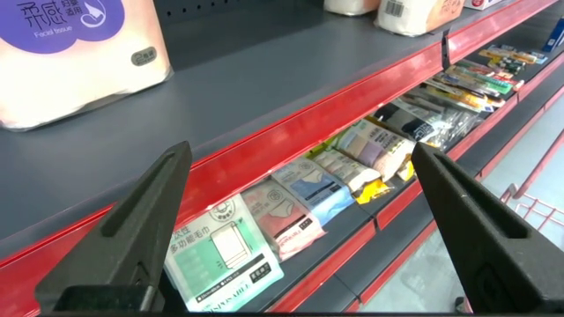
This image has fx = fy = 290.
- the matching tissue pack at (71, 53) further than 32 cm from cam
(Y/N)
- N.
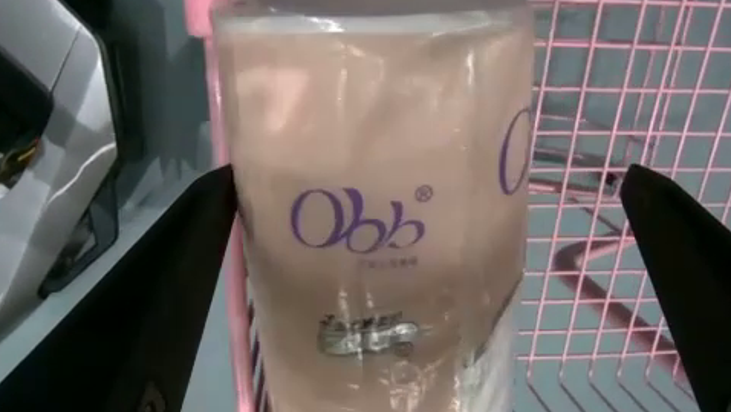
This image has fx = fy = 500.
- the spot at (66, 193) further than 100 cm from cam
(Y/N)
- N.
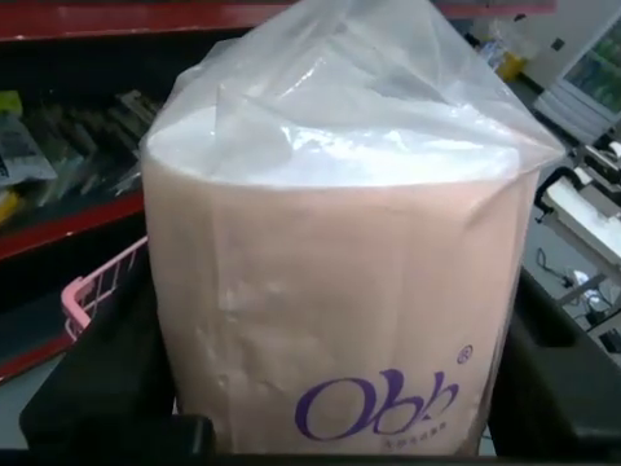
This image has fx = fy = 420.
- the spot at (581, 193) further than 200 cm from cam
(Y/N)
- N.
